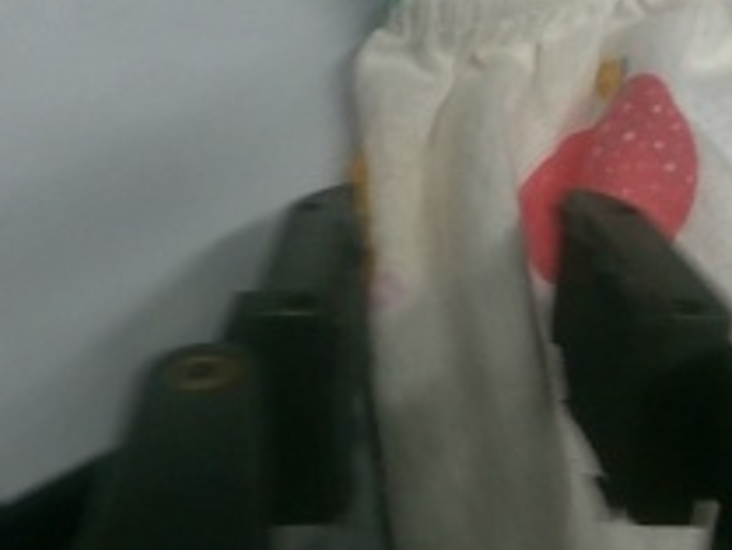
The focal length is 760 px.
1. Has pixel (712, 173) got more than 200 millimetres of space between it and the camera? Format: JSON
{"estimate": false}
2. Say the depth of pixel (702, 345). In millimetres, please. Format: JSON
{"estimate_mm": 74}
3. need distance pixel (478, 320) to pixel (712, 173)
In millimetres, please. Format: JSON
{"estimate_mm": 55}
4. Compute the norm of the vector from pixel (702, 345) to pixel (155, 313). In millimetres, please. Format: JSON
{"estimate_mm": 73}
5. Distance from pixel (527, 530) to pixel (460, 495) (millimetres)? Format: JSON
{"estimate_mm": 9}
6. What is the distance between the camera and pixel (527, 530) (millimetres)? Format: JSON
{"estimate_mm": 97}
